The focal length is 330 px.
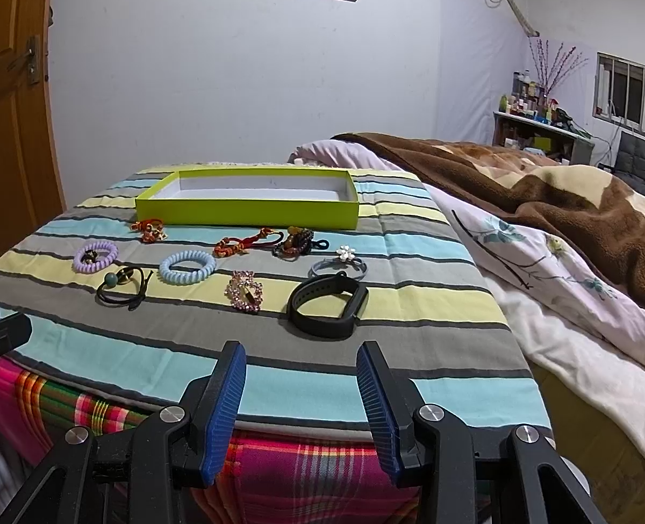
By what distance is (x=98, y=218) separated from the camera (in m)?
0.38

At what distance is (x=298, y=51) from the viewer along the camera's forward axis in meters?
1.35

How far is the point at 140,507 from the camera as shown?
0.137 feet

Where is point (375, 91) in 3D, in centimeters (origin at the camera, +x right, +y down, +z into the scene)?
(30.0, -92.7, 161.6)

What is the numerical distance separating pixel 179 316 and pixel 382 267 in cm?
18.7

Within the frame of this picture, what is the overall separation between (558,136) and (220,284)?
259.6 centimetres

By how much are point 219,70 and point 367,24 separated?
0.83 m

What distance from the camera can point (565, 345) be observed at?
379 millimetres

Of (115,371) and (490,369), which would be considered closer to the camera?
(115,371)

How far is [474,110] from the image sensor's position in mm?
2000

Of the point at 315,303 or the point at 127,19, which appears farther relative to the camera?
the point at 127,19

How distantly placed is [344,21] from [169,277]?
166.1 cm

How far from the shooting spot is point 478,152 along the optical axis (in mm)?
1016

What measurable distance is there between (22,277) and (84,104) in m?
1.25

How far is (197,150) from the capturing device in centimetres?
136.9

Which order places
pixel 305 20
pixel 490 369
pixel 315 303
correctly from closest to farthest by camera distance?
1. pixel 490 369
2. pixel 315 303
3. pixel 305 20

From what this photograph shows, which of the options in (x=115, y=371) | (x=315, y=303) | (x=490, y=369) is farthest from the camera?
(x=315, y=303)

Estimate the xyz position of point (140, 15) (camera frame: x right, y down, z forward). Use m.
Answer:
(-0.746, -1.061, 0.952)

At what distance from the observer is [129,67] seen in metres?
1.05

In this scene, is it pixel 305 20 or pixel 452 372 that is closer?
pixel 452 372

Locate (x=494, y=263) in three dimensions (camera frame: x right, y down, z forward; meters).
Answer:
(0.295, 0.001, 0.511)

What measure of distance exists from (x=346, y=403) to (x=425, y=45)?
2.08 metres

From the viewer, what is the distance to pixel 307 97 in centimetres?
148.0
